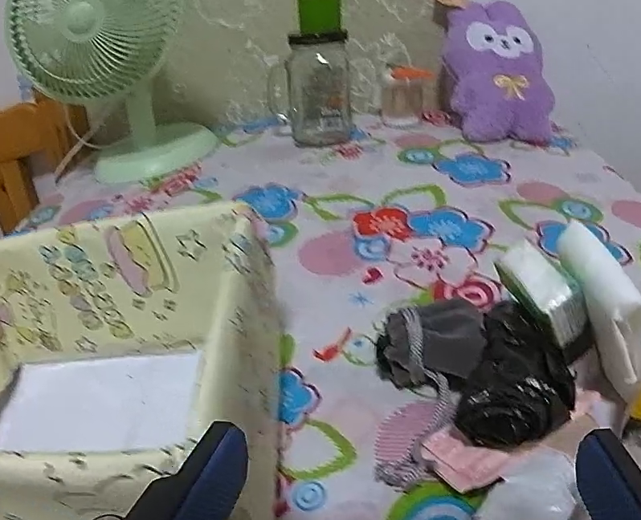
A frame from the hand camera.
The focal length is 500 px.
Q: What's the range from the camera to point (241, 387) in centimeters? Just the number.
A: 16.4
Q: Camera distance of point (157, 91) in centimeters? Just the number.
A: 70.2
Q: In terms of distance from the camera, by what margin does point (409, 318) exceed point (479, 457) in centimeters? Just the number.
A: 5.3
